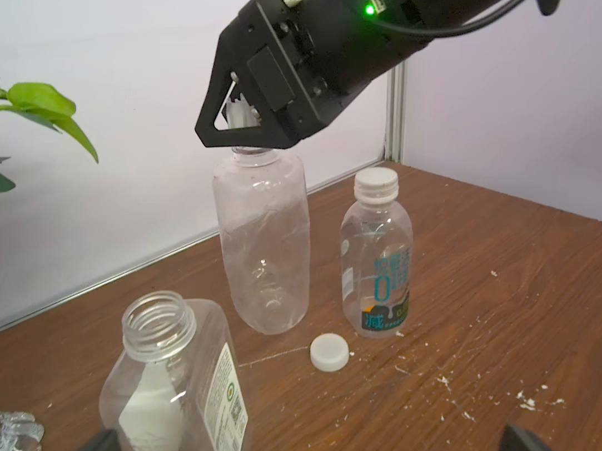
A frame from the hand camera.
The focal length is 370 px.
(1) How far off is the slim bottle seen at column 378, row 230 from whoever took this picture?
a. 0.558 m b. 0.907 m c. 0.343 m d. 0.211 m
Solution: c. 0.343 m
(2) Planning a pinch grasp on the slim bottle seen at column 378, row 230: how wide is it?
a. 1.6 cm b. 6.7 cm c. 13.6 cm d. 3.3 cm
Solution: b. 6.7 cm
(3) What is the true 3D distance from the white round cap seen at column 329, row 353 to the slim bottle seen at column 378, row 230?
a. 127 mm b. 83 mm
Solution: a. 127 mm
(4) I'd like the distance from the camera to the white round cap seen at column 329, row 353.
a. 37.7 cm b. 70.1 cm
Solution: a. 37.7 cm
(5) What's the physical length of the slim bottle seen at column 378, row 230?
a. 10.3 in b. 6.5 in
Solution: b. 6.5 in
